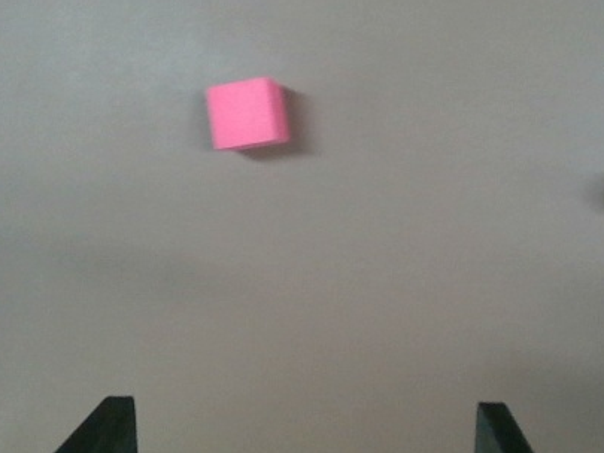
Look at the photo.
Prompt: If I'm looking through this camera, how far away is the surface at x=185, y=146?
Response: Maybe 62.1 centimeters.

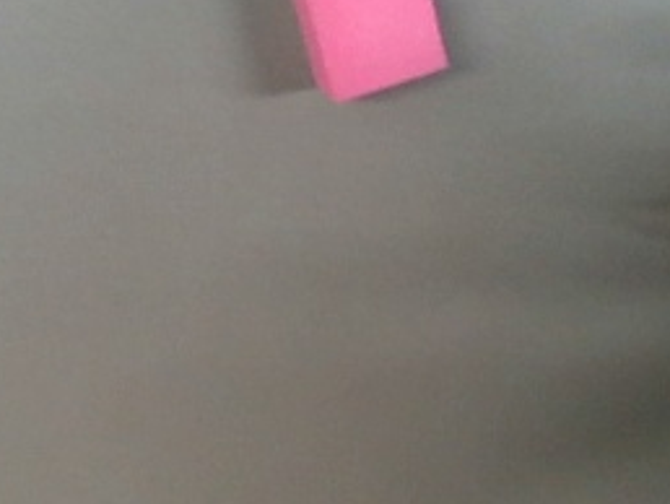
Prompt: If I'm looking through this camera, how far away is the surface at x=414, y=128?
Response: Maybe 58.6 centimeters.

